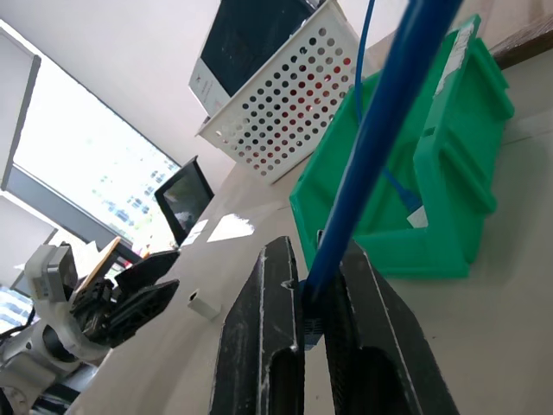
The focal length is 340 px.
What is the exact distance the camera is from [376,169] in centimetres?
5.6

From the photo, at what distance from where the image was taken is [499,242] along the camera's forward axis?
0.191 meters

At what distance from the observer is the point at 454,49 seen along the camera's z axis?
21.6 centimetres

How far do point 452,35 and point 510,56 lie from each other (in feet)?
0.255

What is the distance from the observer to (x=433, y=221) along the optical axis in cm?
17.4

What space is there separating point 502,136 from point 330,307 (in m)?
0.239

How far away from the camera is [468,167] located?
0.607 feet

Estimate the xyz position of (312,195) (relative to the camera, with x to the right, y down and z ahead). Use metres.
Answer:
(0.030, -0.009, 0.260)

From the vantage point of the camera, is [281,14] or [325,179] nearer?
[325,179]

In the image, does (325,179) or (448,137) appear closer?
(448,137)

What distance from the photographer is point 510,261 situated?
0.180 meters

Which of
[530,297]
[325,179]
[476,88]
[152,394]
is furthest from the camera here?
[152,394]

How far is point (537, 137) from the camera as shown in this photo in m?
0.220

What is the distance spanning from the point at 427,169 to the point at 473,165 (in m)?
0.042

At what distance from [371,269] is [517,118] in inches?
9.44

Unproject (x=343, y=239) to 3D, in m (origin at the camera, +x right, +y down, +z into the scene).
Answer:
(0.013, 0.006, 0.064)

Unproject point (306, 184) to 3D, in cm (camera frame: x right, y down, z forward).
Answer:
(2.5, -1.7, 25.9)

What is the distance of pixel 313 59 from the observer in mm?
418

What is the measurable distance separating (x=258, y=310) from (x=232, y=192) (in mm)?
631

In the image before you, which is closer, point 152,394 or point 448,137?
point 448,137

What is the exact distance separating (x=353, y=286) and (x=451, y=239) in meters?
0.124

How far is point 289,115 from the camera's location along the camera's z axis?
1.544 feet

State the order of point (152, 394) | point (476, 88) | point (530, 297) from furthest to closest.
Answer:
point (152, 394) > point (476, 88) > point (530, 297)
